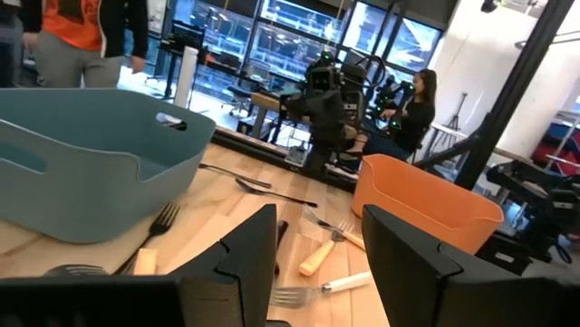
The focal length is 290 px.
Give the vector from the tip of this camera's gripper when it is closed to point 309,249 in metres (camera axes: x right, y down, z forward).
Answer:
(0.015, 0.105, 0.331)

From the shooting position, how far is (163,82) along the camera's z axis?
13.797 ft

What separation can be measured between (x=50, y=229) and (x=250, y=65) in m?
4.042

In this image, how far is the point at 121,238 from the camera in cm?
33.4

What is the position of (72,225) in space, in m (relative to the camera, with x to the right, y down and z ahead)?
(-0.220, 0.059, 0.289)

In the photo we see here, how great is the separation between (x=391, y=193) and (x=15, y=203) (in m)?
0.665

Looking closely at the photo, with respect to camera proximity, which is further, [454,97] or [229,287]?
[454,97]

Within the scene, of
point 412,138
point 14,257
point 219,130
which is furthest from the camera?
point 412,138

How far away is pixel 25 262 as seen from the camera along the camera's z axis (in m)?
0.266

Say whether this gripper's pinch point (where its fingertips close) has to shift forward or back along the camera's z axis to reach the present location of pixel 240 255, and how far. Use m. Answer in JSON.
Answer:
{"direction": "back", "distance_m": 0.043}

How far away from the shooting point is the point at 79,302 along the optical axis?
0.036 metres

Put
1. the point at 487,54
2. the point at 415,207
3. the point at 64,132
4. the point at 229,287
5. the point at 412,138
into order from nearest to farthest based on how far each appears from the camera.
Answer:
the point at 229,287
the point at 64,132
the point at 415,207
the point at 412,138
the point at 487,54

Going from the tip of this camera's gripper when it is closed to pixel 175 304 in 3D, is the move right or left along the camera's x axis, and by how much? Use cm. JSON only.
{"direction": "left", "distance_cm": 2.5}

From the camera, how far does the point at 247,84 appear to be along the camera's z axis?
3961mm

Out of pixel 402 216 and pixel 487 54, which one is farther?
pixel 487 54

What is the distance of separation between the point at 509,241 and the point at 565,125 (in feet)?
13.071

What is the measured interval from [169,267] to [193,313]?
317 mm

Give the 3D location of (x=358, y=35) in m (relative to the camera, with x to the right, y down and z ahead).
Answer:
(0.885, -1.761, 3.951)

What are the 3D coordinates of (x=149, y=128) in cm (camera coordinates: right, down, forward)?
(-25.0, -6.6, 50.8)

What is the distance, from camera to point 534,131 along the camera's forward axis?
3669 millimetres

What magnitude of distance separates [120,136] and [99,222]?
0.242 meters

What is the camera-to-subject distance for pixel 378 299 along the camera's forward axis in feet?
1.251

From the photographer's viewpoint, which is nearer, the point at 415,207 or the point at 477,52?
the point at 415,207

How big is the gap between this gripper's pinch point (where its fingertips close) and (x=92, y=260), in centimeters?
28.9

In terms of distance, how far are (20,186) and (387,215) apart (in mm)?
342

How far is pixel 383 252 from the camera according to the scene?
0.281 ft

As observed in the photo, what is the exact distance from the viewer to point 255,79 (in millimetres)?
4050
